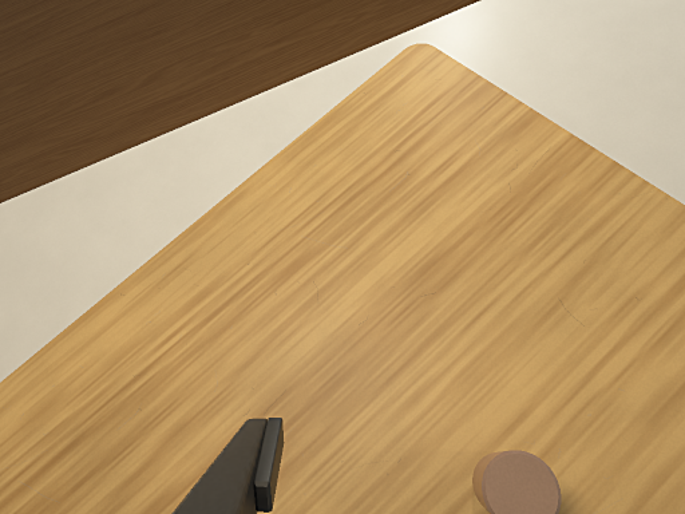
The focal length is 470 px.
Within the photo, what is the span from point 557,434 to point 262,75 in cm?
146.9

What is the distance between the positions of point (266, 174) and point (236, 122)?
50 mm

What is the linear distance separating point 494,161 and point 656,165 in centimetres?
7.8

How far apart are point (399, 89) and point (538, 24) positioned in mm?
94

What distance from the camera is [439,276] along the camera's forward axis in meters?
0.230

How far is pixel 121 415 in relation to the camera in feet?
0.763

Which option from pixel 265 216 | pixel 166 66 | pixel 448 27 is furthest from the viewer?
pixel 166 66

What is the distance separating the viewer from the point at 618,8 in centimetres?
27.7

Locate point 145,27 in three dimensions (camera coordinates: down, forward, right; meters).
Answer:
(-0.824, 1.672, -0.709)

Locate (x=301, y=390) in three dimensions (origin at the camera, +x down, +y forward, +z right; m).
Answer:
(0.063, 0.221, -0.019)

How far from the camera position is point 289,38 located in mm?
1513

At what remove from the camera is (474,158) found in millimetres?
253

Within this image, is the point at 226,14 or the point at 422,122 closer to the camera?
the point at 422,122

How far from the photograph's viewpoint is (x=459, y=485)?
7.61 inches

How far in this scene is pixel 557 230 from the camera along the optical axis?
9.00 inches

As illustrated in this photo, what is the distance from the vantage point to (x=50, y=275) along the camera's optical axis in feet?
0.909

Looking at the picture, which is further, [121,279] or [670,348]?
[121,279]
